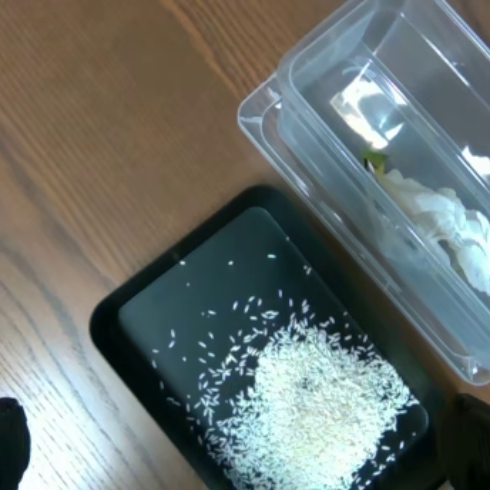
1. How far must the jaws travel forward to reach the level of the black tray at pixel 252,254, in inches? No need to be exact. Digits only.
11
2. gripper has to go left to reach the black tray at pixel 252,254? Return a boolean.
false
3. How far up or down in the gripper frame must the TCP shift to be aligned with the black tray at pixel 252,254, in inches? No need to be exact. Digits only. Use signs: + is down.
4
